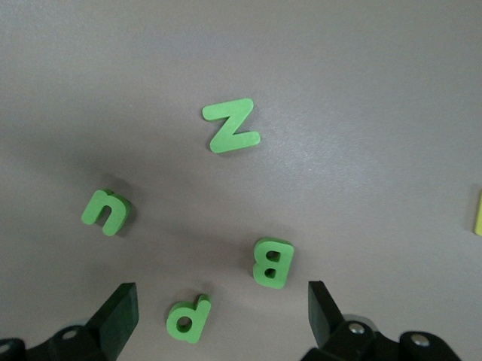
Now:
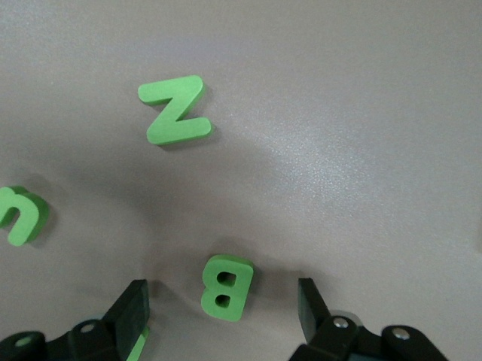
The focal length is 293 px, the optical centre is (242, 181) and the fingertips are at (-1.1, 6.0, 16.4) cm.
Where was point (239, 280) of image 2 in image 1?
[283, 256]
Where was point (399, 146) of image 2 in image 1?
[405, 148]
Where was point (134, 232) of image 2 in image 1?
[198, 221]
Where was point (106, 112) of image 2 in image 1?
[175, 128]
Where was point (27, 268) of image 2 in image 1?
[115, 253]
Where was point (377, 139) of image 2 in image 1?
[388, 144]
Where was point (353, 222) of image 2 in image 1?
[369, 209]
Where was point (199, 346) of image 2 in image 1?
[251, 309]
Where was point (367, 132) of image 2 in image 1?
[380, 138]
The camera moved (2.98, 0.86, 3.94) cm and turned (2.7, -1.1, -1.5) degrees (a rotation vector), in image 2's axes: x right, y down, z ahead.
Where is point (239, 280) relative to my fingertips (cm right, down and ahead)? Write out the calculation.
In image 1: (283, 256)
Lens distortion: small
Without the rotation = (283, 256) rotated by (-2.7, 1.1, 1.5) degrees = (287, 272)
Parallax in x = 287 - 239 = 48 px
Pixels from centre = 287 - 242 = 45 px
Depth = (focal length · move right - pixels from centre · move ahead) / parallax = (293 · 2.98 - 45 · 3.94) / 48 = (873.14 - 177.3) / 48 = 695.84 / 48 = 14.5 cm
Right of the camera = (x - centre x) · depth / focal length = (239 - 242) · 14.5 / 293 = -0.1 cm
Down from the camera = (y - centre y) · depth / focal length = (280 - 181) · 14.5 / 293 = 4.9 cm
Offset = (right, down, depth) - fingertips = (-0.1, 4.9, 14.5) - (-1.1, 6.0, 16.4) = (1.0, -1.1, -1.9) cm
Is that point where the fingertips would close? maybe
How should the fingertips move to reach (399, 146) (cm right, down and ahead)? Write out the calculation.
In image 1: (405, 148)
Lens distortion: small
Without the rotation = (405, 148) rotated by (-2.7, 1.1, 1.5) degrees = (412, 166)
Parallax in y = 166 - 146 = 20 px
Pixels from centre = 166 - 181 = -15 px
Depth = (focal length · move down - pixels from centre · move ahead) / parallax = (293 · 0.86 - (-15) · 3.94) / 20 = (251.98 - (-59.1)) / 20 = 311.08 / 20 = 15.6 cm
Right of the camera = (x - centre x) · depth / focal length = (399 - 242) · 15.6 / 293 = 8.4 cm
Down from the camera = (y - centre y) · depth / focal length = (146 - 181) · 15.6 / 293 = -1.9 cm
Offset = (right, down, depth) - fingertips = (8.4, -1.9, 15.6) - (-1.1, 6.0, 16.4) = (9.5, -7.9, -0.8) cm
Is that point where the fingertips would close? no
